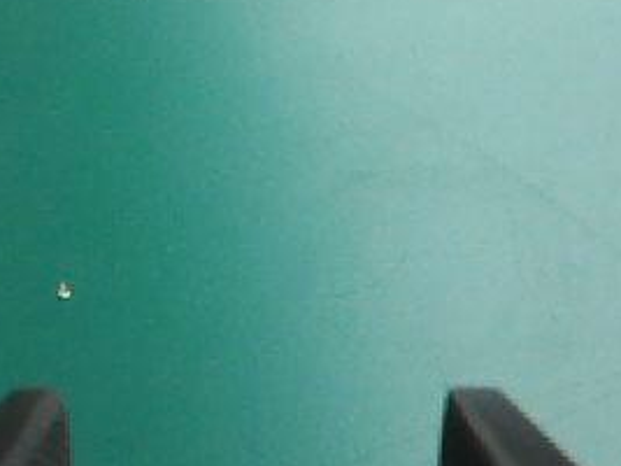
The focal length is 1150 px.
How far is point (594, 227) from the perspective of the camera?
41.3cm

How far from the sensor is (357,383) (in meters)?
0.390

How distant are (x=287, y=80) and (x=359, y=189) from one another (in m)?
0.066

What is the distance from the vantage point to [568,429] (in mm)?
372

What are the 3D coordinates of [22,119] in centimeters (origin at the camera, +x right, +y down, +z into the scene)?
(-12.3, -4.8, 48.3)

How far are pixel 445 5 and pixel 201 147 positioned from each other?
12.1 cm

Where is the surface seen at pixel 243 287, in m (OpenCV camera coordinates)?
(-0.025, 0.020, 0.419)

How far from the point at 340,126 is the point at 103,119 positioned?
0.332 ft

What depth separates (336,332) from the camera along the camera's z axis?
0.403m

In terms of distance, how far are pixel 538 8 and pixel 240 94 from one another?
0.420 feet

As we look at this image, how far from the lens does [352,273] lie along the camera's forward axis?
1.363 feet

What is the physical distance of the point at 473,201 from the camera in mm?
426

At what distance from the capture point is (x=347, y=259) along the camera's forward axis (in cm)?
41.9

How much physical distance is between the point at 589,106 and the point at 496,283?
0.285 ft

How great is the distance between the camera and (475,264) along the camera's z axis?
0.411 meters

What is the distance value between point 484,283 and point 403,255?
3.1 centimetres

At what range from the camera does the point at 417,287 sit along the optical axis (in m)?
0.409

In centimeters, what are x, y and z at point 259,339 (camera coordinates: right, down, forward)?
(-1.8, 3.7, 40.5)
